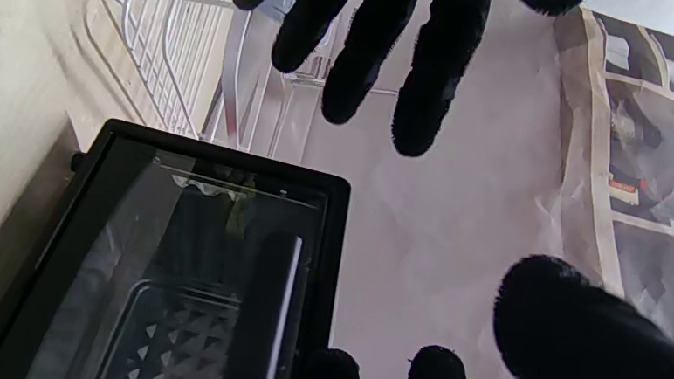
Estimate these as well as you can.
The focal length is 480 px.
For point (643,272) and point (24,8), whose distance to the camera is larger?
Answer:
point (643,272)
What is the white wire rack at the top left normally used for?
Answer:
It is normally used for holding or draining things such as dishes.
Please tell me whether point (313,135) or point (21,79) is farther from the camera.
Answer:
point (313,135)
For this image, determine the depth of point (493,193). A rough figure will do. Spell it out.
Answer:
eighty-one centimetres
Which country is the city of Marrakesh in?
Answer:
Morocco
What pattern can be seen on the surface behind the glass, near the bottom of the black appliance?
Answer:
A grid of small diamond or pyramid shapes
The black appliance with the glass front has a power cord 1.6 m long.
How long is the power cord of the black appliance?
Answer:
1.6 m
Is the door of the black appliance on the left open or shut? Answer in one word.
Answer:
Shut
